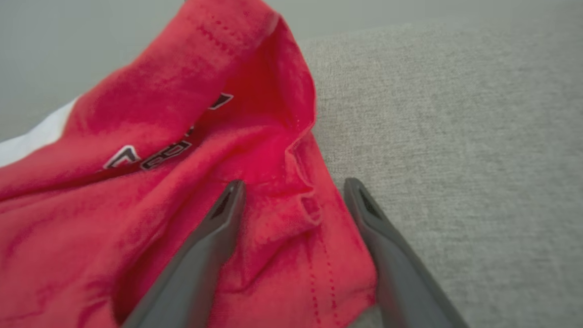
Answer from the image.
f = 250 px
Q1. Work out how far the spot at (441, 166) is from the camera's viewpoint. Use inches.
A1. 3.7 inches

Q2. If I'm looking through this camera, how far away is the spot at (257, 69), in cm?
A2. 10.3 centimetres

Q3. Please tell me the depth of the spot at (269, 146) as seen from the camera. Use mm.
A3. 114 millimetres

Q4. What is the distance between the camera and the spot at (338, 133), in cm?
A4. 11.5 centimetres

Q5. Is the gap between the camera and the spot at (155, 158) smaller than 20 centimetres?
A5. yes

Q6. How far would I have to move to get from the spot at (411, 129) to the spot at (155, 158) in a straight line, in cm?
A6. 11.2 centimetres

